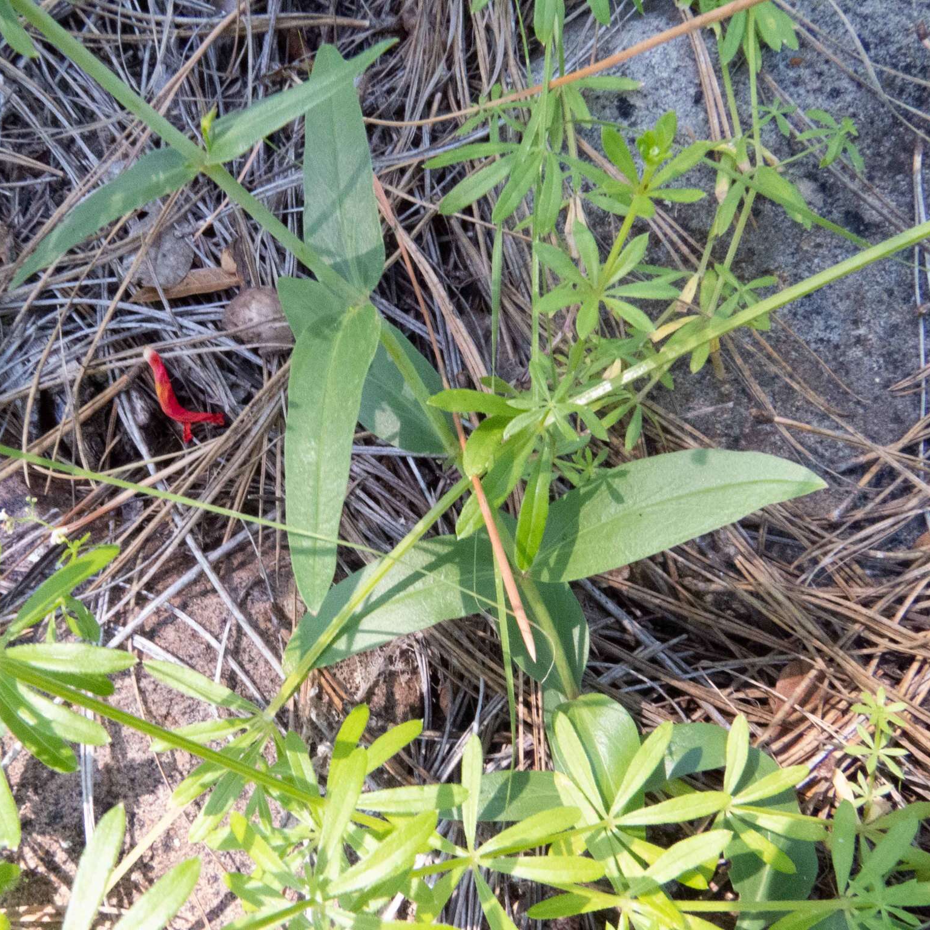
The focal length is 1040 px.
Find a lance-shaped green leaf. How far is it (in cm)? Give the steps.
Location: (324, 438)
Edges: (304, 602), (339, 314)
Apparent span = sqrt((339 - 304)^2 + (602 - 314)^2) = 290 px
True span ≈ 6.3 cm
Depth = focal length * true span / apparent span = 1040 * 6.3 / 290 = 22.6 cm
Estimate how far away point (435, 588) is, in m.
0.254
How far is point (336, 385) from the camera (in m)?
0.222
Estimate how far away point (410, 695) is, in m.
0.293
